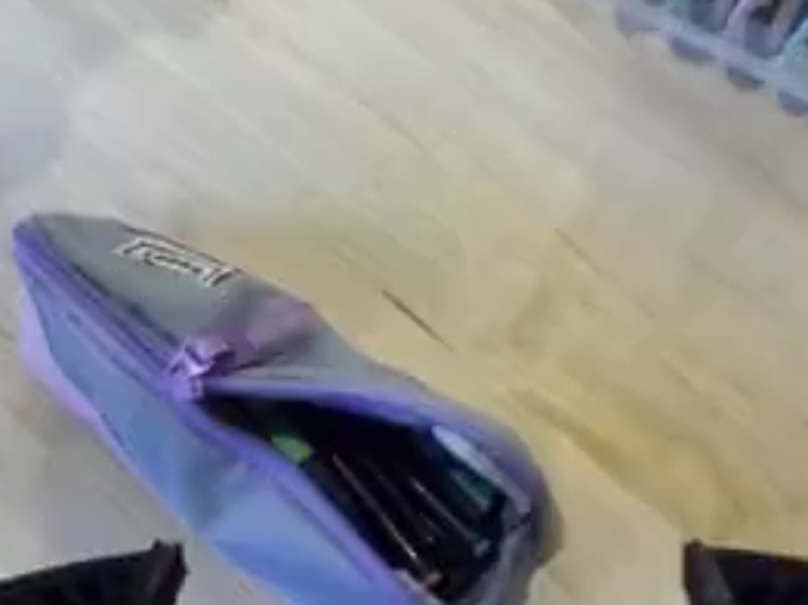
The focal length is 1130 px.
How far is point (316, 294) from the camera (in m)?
0.463
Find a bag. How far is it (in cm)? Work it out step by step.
Pixel: (350, 483)
Opposite edges: (25, 281), (524, 594)
Size in the image = √((524 − 25)² + (594 − 281)²) = 589 px
Actual size ≈ 20.9 cm
Distance = focal length × actual size ÷ size in the image = 1130 × 20.9 ÷ 589 = 40.1 cm
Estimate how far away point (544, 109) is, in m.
0.476
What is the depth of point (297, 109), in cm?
48.2
